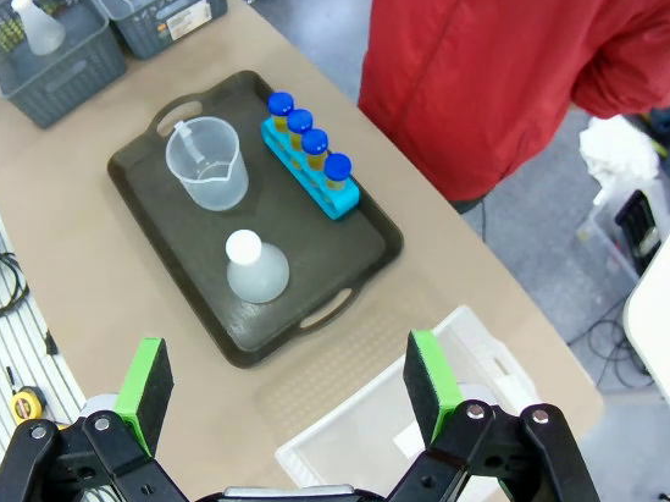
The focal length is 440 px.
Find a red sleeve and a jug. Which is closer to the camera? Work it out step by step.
Red sleeve: pixel (626, 78), depth ≈ 37.2 cm
Jug: pixel (203, 155), depth ≈ 62.4 cm
Depths: 37.2 < 62.4
Closer to the camera: red sleeve
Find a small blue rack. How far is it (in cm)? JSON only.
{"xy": [336, 203], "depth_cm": 58.1}
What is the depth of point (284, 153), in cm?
62.9
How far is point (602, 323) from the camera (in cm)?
133.7
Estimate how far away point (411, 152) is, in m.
0.697
